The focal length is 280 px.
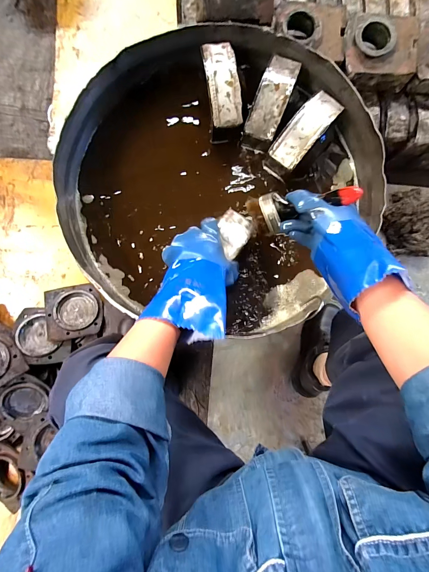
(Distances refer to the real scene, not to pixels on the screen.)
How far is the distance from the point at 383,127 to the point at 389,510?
841 millimetres

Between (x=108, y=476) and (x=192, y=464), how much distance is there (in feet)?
0.650

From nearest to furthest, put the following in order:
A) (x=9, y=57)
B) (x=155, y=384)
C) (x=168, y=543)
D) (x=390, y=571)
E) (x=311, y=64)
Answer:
1. (x=390, y=571)
2. (x=168, y=543)
3. (x=155, y=384)
4. (x=311, y=64)
5. (x=9, y=57)

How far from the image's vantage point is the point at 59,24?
93.2cm

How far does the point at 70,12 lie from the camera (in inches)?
36.80

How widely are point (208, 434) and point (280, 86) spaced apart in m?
0.613

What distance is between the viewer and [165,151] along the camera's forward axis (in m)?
0.568

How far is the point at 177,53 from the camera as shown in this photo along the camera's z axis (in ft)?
1.754

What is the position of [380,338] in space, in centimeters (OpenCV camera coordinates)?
(19.1, 6.0, 32.5)

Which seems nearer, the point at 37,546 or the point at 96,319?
the point at 37,546

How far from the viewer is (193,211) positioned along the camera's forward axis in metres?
0.549

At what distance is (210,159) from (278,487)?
1.776 ft

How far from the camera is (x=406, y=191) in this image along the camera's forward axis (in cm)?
81.2

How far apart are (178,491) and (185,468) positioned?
0.097 ft

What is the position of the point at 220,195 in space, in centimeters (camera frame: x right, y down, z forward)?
(1.1, -17.7, 55.6)

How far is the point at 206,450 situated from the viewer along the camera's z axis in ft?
1.427

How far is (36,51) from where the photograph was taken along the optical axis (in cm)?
92.4

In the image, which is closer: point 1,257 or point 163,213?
point 163,213

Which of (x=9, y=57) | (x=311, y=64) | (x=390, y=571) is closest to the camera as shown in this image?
(x=390, y=571)

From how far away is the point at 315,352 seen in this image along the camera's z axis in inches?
27.84

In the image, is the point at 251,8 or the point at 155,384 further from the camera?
the point at 251,8

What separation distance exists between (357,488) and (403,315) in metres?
0.175

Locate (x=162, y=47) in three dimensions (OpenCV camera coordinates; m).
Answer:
(-0.096, -0.442, 0.524)
